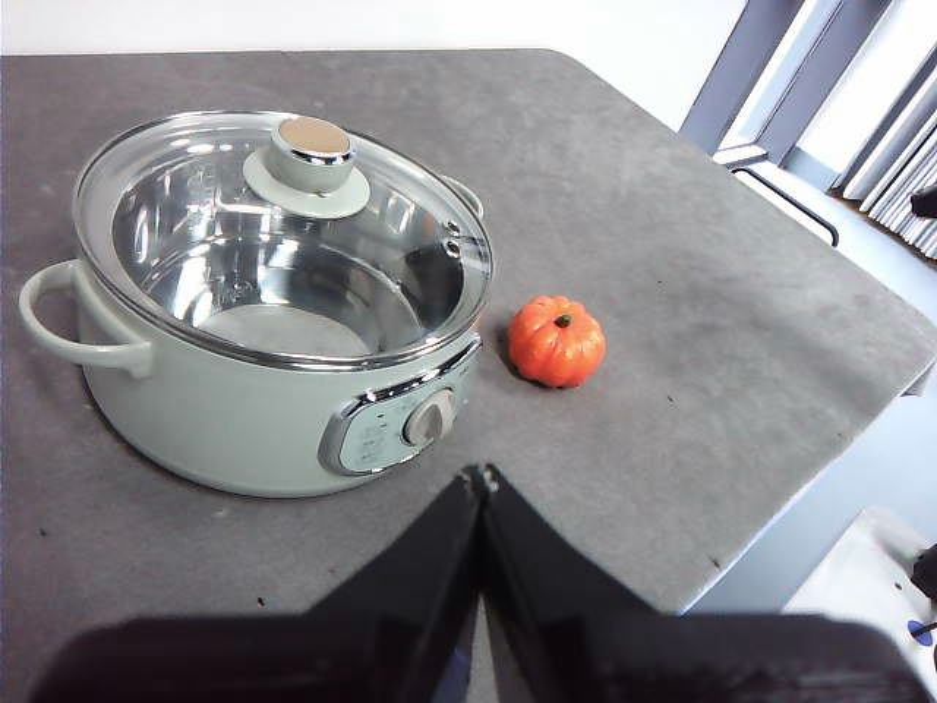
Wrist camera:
<question>Forward distance along the tool axis, fingertips to the pumpkin?</question>
<answer>about 15.8 inches</answer>
<question>Find the left/right offset of the pumpkin relative to the tips of the gripper.</question>
<answer>right 2.5 inches</answer>
